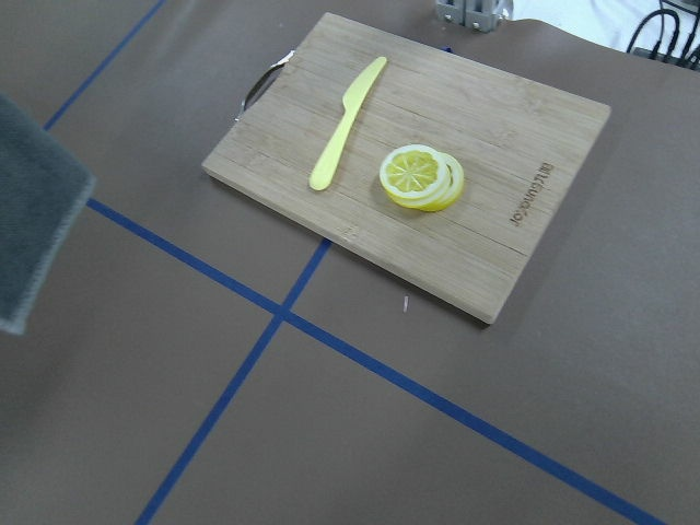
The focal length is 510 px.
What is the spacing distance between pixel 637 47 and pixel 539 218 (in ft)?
0.825

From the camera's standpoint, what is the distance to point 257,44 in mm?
607

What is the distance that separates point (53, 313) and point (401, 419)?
14.11 inches

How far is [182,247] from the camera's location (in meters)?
0.505

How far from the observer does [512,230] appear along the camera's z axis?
0.434 metres

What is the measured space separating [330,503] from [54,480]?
243 millimetres

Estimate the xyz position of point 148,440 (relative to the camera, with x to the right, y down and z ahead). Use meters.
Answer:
(-0.173, 0.153, 0.430)

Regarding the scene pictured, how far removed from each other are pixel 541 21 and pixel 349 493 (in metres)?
0.507

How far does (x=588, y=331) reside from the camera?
402mm

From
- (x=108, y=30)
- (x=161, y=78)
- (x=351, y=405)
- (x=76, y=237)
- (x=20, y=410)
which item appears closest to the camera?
(x=351, y=405)

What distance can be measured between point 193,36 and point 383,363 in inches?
18.89

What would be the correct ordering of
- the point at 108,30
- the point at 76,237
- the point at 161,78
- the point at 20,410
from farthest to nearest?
the point at 108,30 → the point at 161,78 → the point at 76,237 → the point at 20,410

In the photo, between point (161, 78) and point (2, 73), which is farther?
point (2, 73)

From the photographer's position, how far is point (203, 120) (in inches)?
22.50

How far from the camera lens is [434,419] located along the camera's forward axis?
0.396 meters

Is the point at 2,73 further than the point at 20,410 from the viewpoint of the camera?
Yes

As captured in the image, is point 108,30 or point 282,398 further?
point 108,30

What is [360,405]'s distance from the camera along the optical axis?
411 millimetres

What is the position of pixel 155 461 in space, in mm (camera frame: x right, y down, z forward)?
(-163, 167, 421)

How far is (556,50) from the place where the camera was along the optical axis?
522 millimetres

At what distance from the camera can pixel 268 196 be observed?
1.622 ft

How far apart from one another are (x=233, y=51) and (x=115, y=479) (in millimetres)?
477

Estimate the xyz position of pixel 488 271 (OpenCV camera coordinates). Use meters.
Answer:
(0.114, 0.009, 0.423)
